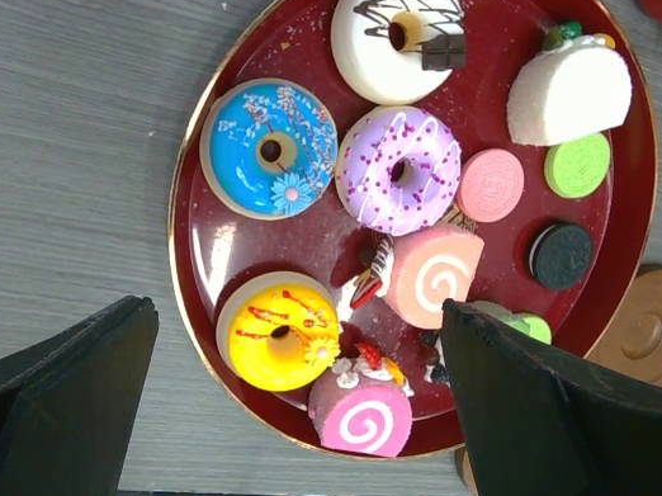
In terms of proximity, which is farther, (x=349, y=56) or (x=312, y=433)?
(x=312, y=433)

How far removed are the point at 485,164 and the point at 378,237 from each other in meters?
0.077

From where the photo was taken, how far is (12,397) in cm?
7.5

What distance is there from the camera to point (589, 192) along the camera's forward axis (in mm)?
327

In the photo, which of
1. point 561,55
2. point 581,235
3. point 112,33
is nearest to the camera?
point 112,33

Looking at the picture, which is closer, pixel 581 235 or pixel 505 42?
pixel 505 42

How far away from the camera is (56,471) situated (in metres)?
0.088

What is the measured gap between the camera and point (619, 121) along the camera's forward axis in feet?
0.930

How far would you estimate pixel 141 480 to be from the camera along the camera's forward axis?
29.9cm

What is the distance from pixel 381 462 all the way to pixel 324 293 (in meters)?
0.154

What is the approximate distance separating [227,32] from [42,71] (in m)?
0.089

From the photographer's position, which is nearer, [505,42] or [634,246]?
[505,42]

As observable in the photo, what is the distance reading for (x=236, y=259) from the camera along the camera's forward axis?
0.275 metres

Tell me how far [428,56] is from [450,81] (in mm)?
49

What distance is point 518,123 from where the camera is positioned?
292mm

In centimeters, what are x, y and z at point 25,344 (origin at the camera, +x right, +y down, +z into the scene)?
(-16.3, 5.2, 25.6)

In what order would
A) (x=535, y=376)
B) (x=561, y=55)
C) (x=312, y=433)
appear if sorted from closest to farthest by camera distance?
(x=535, y=376) → (x=561, y=55) → (x=312, y=433)

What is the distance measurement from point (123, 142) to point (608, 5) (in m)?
0.294

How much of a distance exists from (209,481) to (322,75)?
0.843ft

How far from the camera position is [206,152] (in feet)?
0.768

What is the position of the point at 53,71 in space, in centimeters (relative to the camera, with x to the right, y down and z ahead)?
(-13.0, -8.3, 22.7)

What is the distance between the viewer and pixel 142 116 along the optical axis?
244 mm

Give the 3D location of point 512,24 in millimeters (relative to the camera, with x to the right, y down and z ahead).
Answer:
(104, -127, 288)
